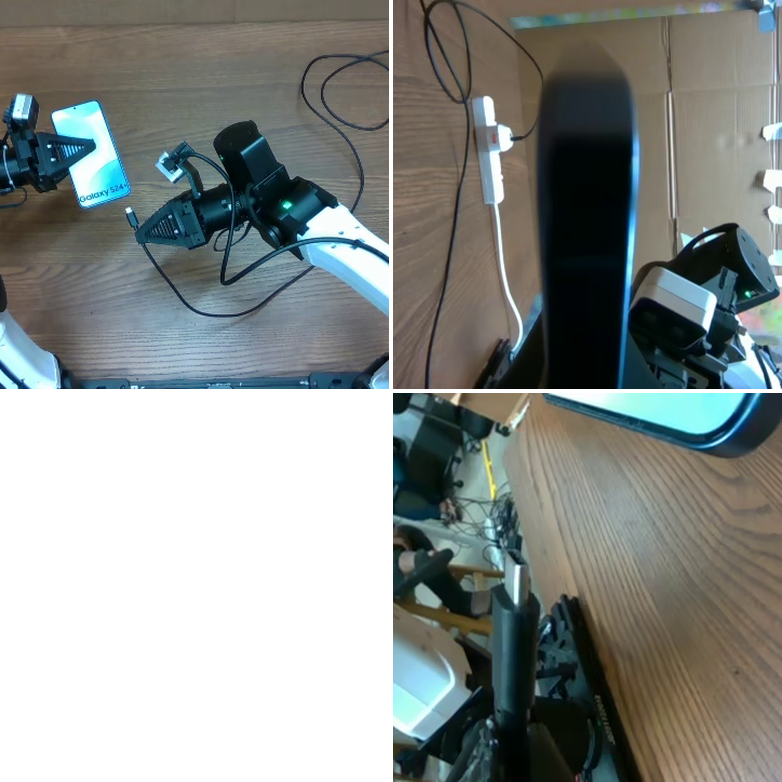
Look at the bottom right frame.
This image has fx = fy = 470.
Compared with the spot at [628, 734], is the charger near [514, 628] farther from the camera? no
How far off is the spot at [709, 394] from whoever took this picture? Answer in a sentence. The camera is 7.5 centimetres from the spot at [709, 394].
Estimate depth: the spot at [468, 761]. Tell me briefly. 7.3 centimetres, roughly.
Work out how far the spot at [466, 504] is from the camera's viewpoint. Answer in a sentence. I'd estimate 335.5 centimetres.
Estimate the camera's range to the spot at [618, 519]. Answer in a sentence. The depth is 48.8 centimetres.
